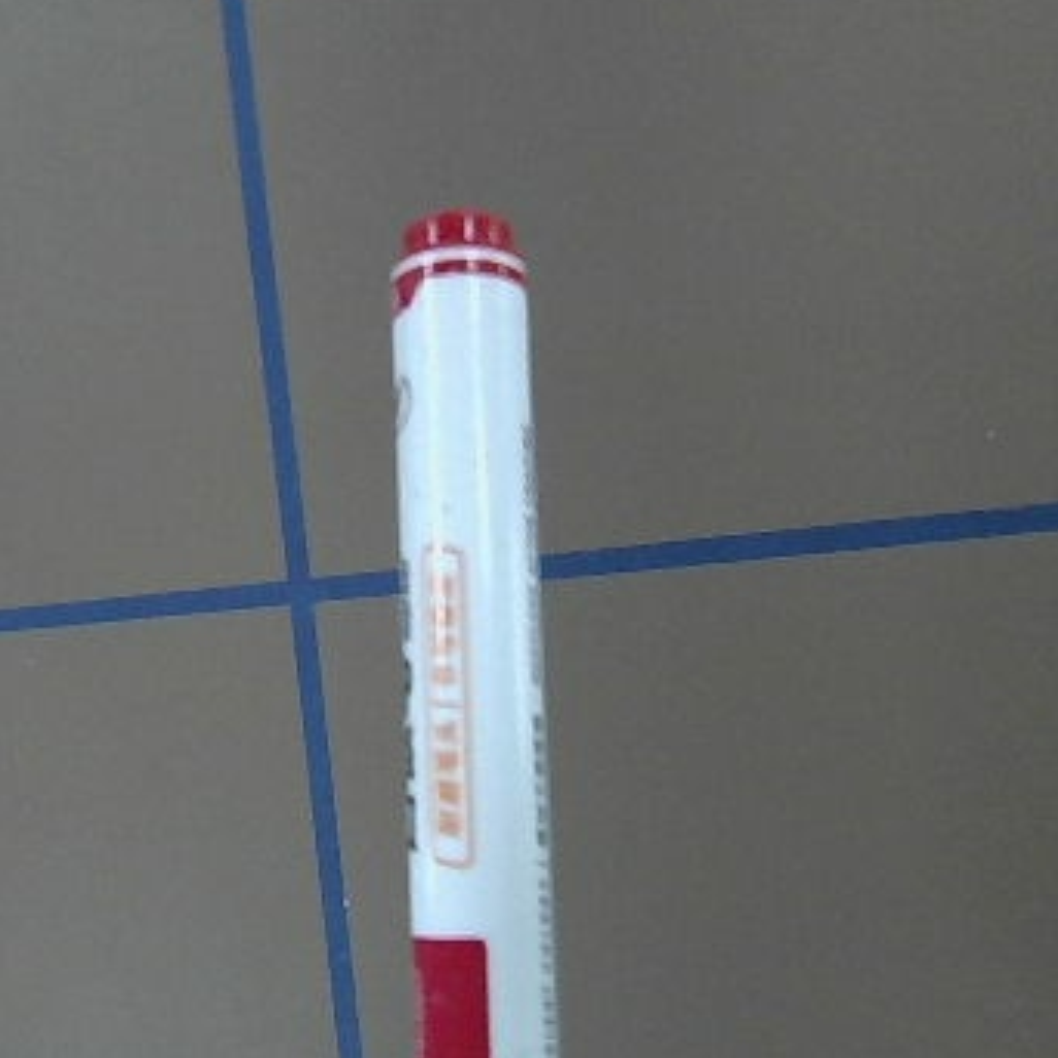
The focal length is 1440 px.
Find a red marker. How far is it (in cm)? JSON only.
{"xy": [484, 889], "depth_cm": 13.6}
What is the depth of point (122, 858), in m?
0.520
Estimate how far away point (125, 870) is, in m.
0.520
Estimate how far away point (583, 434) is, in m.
0.482
